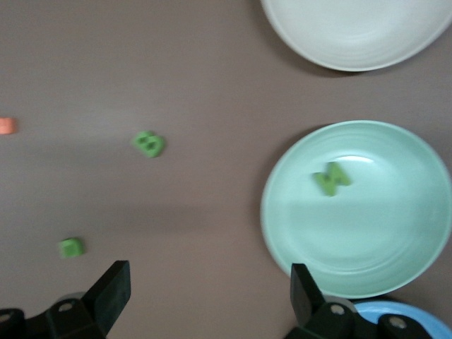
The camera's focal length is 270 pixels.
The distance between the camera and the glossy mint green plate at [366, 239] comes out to 31 cm.
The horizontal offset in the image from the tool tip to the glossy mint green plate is 17 cm right.
